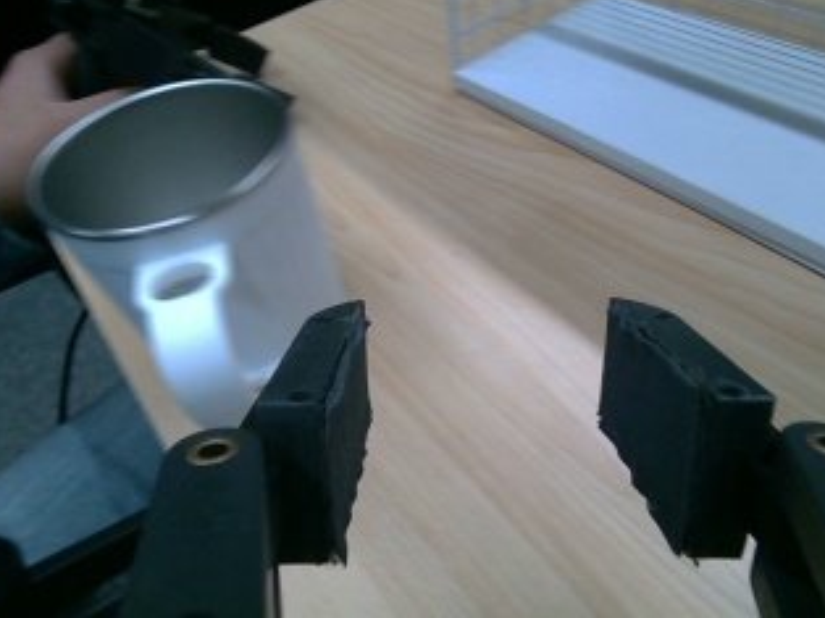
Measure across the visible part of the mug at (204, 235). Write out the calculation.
True size ≈ 7.4 cm
Edge pixels: (119, 303), (300, 160)
Size in pixels = √((300 - 119)² + (303 - 160)²) = 231 px
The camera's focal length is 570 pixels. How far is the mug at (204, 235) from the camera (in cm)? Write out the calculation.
Depth = focal length × true size / size in pixels = 570 × 7.4 / 231 = 18.3 cm
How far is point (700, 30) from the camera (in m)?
0.370
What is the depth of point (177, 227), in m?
0.162
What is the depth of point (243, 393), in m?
0.164
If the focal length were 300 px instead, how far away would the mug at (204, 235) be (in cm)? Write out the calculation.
Depth = focal length × true size / size in pixels = 300 × 7.4 / 231 = 9.6 cm
